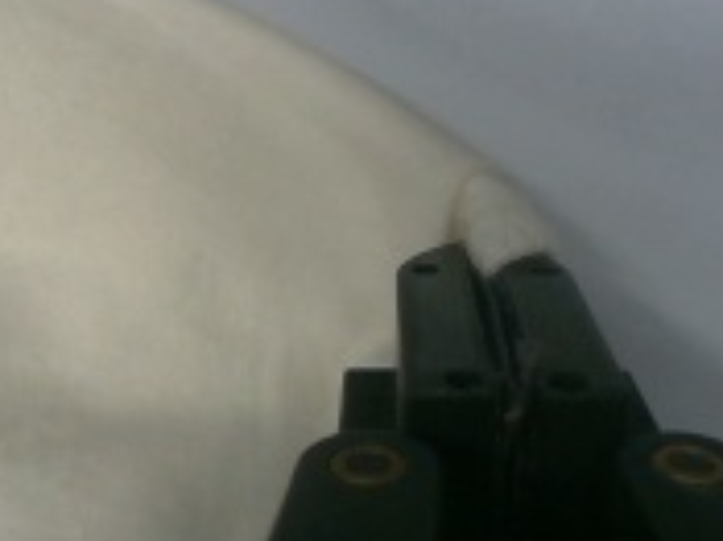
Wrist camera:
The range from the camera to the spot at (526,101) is 0.120m.
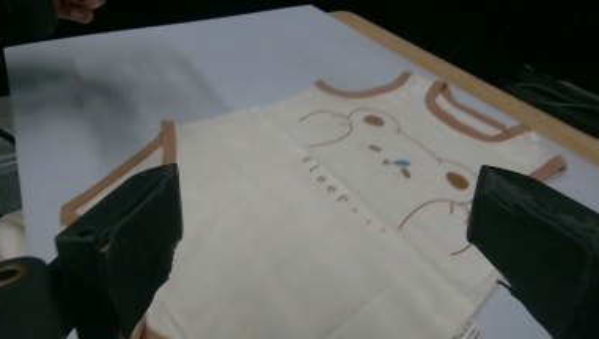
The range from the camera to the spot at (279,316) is 0.218m.
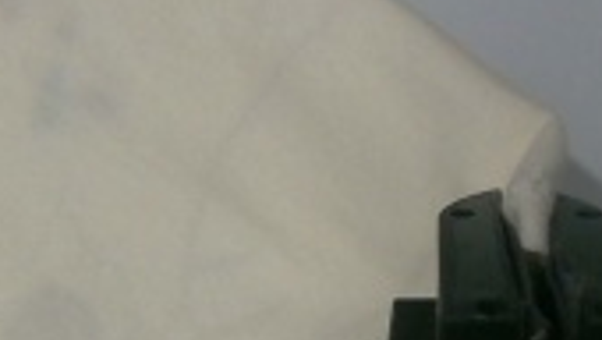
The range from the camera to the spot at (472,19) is 0.187m.
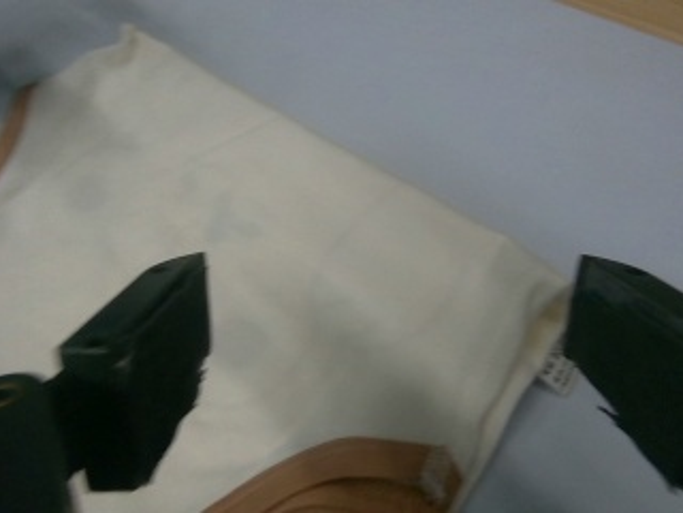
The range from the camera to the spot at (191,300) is 0.086m.
